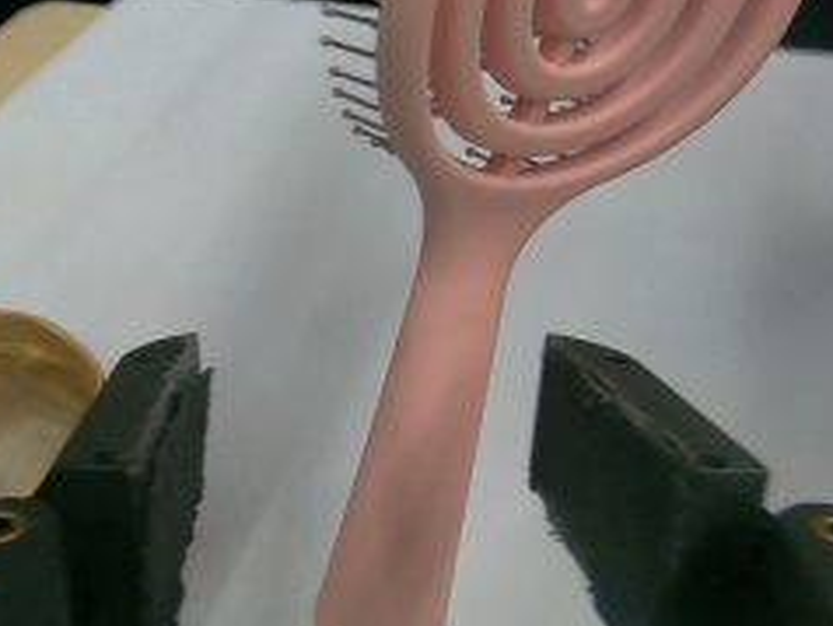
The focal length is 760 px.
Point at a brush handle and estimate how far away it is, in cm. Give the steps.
Pixel: (390, 575)
Edges: (374, 427), (473, 448)
Span in the image = sqrt((473 - 374)^2 + (448 - 427)^2) = 101 px
Real span: about 1.8 cm
Depth = focal length * real span / span in the image = 760 * 1.8 / 101 = 13.5 cm
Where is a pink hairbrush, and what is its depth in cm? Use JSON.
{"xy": [575, 40], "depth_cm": 11.2}
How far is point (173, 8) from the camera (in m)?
0.521
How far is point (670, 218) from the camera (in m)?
0.351
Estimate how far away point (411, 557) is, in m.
0.134
